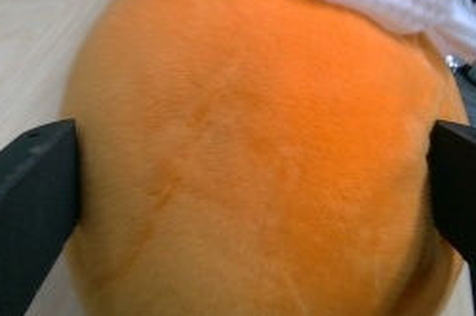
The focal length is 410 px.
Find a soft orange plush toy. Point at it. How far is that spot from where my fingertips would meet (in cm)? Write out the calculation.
Where the fingertips would meet: at (250, 140), depth ≈ 11.4 cm
Soft orange plush toy: at (256, 105), depth ≈ 8.4 cm
Ahead = object depth − fingertip depth = 8.4 − 11.4 = -3.0 cm
Right of the fingertips ≈ -0.1 cm
Down from the fingertips ≈ -0.9 cm
Straight-line distance = √(ahead² + right² + down²) = √((-3.0)² + (-0.1)² + (-0.9)²) = 3.1 cm
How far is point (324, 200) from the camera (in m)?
0.082
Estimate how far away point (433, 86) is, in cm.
9.6
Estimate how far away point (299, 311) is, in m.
0.077
